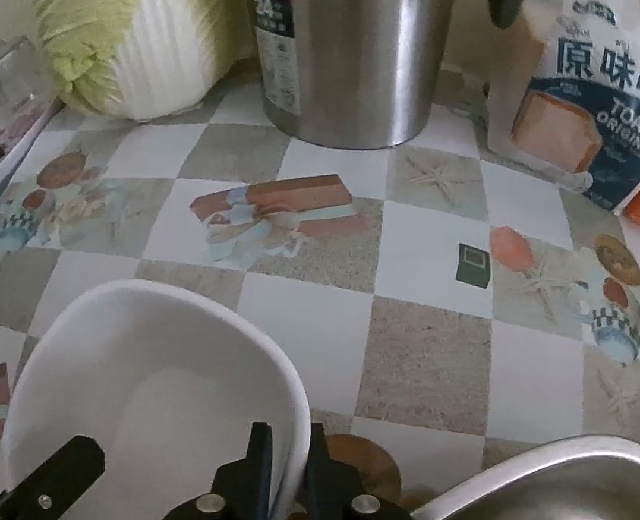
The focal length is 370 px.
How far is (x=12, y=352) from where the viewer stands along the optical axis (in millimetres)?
163

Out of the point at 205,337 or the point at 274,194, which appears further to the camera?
the point at 274,194

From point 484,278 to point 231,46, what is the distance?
0.23 meters

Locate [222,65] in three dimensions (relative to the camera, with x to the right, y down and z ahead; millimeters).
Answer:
(-67, -152, 243)

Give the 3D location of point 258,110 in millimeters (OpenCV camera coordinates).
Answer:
(-44, -119, 267)

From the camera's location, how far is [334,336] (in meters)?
0.17

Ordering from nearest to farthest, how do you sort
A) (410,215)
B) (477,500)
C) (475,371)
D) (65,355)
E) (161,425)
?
(477,500) < (65,355) < (161,425) < (475,371) < (410,215)

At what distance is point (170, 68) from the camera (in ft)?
0.67

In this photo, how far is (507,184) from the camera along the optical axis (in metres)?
0.23

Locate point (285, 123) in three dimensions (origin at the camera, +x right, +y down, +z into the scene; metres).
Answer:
(-0.022, -0.097, 0.244)

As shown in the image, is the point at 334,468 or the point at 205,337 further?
the point at 205,337

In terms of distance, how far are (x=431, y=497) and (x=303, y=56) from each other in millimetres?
239

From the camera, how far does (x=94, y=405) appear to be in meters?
0.13

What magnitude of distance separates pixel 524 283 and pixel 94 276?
10.01 inches

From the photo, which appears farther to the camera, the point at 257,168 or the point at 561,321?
the point at 257,168

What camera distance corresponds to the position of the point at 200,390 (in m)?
0.15

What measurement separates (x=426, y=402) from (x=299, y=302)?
0.08 m

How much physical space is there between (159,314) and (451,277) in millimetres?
147

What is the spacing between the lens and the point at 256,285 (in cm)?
18.6

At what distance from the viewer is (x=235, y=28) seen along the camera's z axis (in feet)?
0.73

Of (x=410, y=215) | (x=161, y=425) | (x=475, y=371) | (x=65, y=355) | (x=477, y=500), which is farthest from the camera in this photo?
(x=410, y=215)

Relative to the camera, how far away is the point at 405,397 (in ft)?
0.52

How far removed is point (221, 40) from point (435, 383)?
9.96 inches
